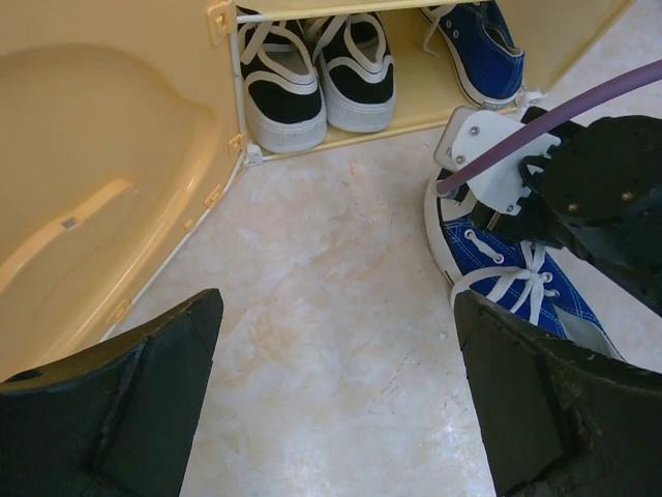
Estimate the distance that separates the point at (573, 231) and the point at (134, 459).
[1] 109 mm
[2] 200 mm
2
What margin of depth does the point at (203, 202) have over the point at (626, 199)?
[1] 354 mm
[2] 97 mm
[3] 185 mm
3
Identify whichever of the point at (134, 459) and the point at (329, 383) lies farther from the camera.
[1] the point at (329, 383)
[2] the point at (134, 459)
1
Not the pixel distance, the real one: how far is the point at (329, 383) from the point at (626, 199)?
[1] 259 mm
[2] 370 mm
1
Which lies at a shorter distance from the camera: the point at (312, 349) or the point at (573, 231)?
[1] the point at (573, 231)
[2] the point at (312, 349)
1
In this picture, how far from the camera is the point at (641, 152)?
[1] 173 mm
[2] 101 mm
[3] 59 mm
1
